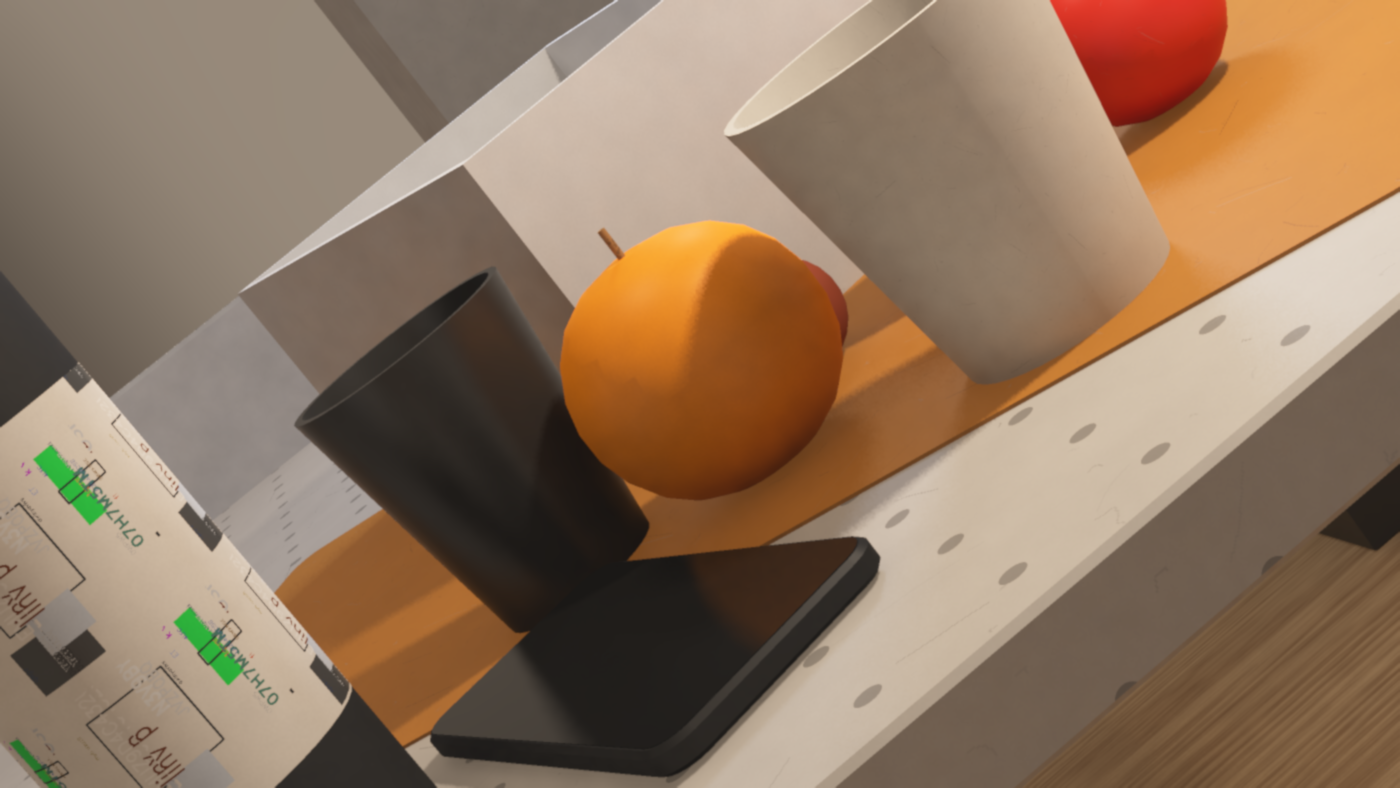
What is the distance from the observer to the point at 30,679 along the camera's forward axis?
53.2 cm

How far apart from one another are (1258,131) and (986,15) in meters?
0.119

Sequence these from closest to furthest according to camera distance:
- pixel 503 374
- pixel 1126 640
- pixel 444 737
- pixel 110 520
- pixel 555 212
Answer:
pixel 1126 640 < pixel 110 520 < pixel 444 737 < pixel 503 374 < pixel 555 212

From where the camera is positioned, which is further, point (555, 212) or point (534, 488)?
point (555, 212)

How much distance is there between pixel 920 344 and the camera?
658 millimetres

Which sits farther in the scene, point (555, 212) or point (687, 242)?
point (555, 212)

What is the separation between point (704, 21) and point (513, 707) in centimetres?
28.6

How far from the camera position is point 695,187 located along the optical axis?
2.493ft

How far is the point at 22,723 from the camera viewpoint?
538 millimetres

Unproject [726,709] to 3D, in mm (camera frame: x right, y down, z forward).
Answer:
(6, 70, 489)

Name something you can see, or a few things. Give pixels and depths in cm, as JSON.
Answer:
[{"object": "cup", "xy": [478, 453], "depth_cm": 64.5}]

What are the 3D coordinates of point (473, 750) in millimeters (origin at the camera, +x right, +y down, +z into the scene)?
(-60, 95, 587)

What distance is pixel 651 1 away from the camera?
0.966m

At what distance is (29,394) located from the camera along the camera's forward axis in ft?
1.748

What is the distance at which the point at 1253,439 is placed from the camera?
1.472ft

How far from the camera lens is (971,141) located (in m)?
0.539

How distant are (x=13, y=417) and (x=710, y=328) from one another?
18.5 centimetres

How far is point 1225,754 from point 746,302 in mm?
1523
